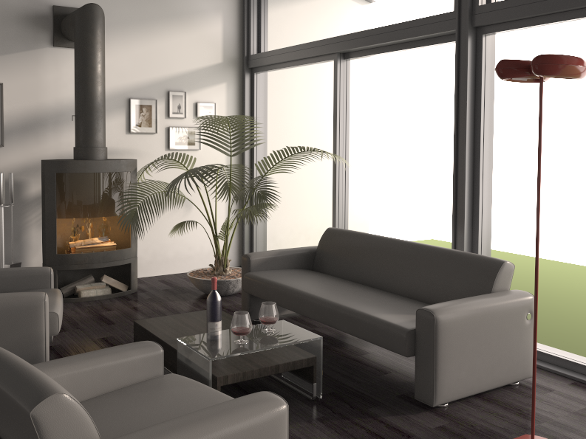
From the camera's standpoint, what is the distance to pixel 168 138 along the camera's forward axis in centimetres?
681

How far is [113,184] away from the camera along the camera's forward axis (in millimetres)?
5812

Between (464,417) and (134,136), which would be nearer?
(464,417)

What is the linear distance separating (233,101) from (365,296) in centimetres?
358

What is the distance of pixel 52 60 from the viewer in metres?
6.08

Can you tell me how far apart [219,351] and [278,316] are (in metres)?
0.46

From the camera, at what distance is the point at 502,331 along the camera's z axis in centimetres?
372

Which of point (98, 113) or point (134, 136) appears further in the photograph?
point (134, 136)

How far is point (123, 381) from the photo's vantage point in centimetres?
274

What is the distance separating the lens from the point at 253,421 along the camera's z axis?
2.17 meters

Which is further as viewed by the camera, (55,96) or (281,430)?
(55,96)

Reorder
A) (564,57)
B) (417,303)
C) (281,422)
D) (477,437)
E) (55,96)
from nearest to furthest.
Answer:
(281,422) < (564,57) < (477,437) < (417,303) < (55,96)

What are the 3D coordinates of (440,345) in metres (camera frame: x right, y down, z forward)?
(0.76, 0.65, 3.46)

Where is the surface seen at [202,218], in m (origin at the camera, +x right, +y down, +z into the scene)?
(-0.98, -0.02, 7.12)

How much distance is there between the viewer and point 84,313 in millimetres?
5416

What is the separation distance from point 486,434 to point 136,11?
514 cm

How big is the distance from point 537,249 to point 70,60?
484 cm

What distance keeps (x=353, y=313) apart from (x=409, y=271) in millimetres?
717

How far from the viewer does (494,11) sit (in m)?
4.30

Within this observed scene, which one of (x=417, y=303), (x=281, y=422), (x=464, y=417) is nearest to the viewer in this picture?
(x=281, y=422)

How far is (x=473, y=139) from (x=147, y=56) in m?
3.58

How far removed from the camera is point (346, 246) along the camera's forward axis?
199 inches

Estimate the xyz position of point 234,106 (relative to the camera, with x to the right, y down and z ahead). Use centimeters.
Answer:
(-65, -125, 718)
